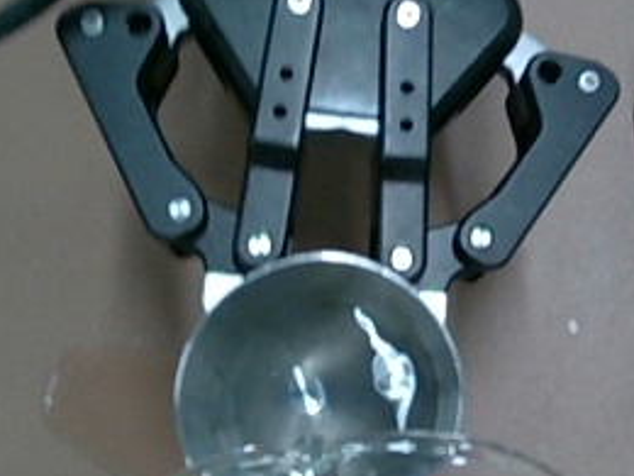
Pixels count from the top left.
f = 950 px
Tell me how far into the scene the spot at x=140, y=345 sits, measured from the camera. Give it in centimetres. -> 32.2 centimetres
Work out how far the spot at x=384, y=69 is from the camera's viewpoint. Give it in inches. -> 7.9 inches
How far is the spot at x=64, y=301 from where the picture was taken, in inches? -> 13.0 inches
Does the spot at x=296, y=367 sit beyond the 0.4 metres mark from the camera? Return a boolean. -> False
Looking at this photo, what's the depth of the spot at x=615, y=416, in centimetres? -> 29.5 centimetres
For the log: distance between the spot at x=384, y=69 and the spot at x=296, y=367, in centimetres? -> 6.6 centimetres
